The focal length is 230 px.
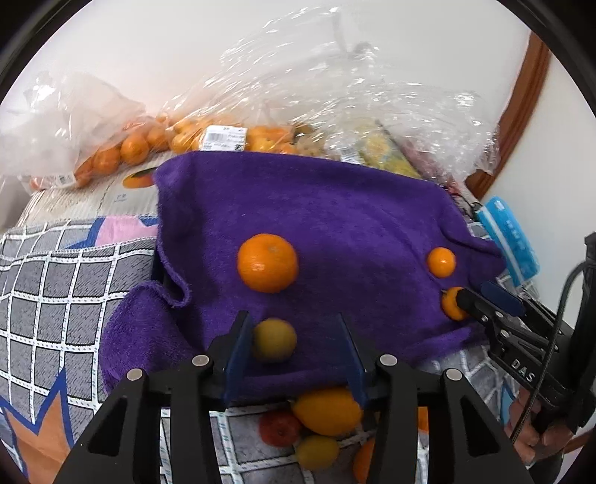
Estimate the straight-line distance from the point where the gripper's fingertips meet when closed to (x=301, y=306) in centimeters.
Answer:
3.0

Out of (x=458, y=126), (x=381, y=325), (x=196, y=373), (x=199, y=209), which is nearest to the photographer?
(x=196, y=373)

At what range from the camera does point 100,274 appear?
0.135 meters

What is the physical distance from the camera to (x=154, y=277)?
0.116 m

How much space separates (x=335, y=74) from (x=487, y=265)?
31.0 cm

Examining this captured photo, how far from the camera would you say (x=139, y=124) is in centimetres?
21.7

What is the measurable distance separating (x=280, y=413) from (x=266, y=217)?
0.160 m

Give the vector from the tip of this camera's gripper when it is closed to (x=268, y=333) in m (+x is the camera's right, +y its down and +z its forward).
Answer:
(-0.014, 0.006, -0.009)

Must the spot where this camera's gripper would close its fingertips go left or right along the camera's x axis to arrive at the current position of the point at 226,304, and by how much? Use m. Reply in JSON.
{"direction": "left", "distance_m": 0.045}

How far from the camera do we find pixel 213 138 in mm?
234

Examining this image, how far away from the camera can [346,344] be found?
9.2 centimetres

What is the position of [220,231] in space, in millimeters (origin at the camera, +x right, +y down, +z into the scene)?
(-61, -23, 184)

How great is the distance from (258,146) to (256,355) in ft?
0.721

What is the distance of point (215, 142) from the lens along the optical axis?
234mm

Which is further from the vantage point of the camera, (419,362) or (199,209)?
(199,209)

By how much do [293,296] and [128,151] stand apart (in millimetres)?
264

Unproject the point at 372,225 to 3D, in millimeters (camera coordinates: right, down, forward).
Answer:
(84, -36, 234)

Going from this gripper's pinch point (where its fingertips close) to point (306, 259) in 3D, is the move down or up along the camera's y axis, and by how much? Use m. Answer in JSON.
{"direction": "up", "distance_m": 0.034}

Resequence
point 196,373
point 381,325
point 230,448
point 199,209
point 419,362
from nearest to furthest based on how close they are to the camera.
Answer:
point 196,373 < point 230,448 < point 419,362 < point 381,325 < point 199,209

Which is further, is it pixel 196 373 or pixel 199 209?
pixel 199 209

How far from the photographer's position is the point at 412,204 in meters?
0.271

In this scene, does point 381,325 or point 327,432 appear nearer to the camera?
point 327,432

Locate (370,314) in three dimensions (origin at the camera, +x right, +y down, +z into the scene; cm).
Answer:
(5.9, 4.3, 16.8)

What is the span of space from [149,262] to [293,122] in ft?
0.810

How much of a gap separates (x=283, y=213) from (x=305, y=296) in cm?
8.6

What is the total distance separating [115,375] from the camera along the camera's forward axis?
81mm

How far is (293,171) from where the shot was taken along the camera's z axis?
0.226m
